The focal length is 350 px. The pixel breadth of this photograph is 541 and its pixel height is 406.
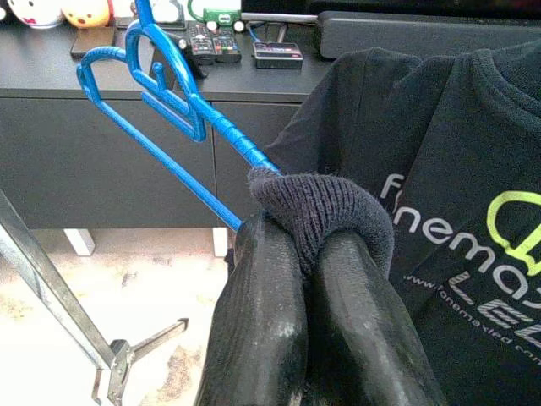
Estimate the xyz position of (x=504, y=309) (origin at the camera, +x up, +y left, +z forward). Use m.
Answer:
(-0.095, -0.203, 0.308)

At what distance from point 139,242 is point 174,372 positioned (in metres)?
0.408

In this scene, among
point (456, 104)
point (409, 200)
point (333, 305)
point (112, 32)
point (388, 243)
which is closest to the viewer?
point (333, 305)

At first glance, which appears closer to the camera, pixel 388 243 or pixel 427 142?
pixel 388 243

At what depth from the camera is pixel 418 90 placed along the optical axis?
27.9 centimetres

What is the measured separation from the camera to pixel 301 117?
376mm

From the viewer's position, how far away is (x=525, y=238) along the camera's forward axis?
266 mm

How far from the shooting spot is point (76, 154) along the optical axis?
0.633 metres

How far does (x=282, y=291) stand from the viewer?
6.1 centimetres

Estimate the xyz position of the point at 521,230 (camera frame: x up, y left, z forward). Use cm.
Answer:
(-2.1, -18.9, 26.6)

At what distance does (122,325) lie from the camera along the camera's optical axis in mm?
852

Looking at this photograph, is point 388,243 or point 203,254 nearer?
point 388,243

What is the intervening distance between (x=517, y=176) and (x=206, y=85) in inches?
19.42

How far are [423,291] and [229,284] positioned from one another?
0.348 metres

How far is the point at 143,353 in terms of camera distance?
1.970 ft

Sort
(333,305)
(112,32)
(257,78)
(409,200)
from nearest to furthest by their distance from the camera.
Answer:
1. (333,305)
2. (409,200)
3. (257,78)
4. (112,32)

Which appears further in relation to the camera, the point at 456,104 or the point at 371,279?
the point at 456,104

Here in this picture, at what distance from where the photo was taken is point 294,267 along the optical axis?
6.7cm

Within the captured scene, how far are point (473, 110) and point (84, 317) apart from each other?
440mm

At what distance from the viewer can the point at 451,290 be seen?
1.117ft

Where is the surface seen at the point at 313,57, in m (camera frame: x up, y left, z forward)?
(0.301, -0.077, 0.713)

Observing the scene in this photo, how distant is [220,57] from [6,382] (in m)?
0.828

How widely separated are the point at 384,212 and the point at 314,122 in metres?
0.299
